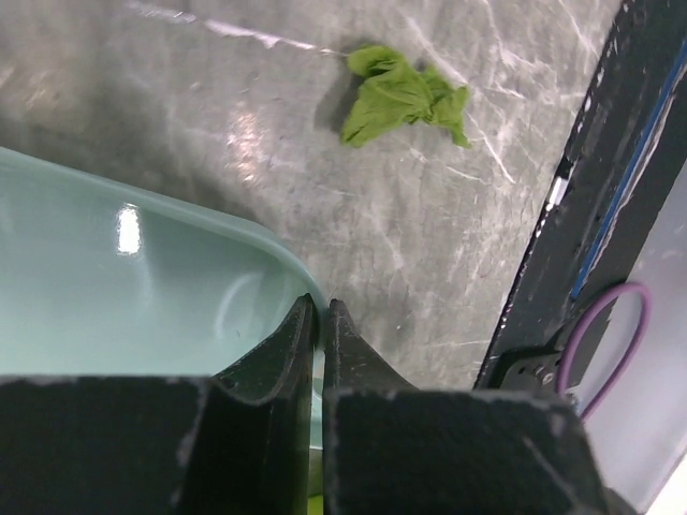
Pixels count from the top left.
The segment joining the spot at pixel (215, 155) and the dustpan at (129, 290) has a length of 5.9 centimetres.
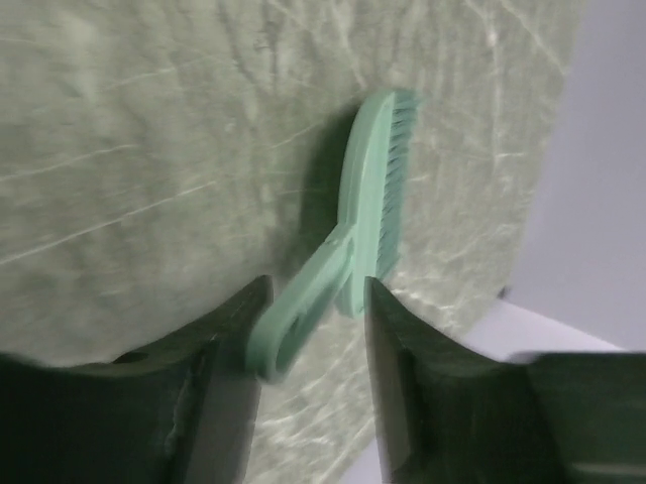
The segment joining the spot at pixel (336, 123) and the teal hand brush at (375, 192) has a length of 4.2 centimetres.
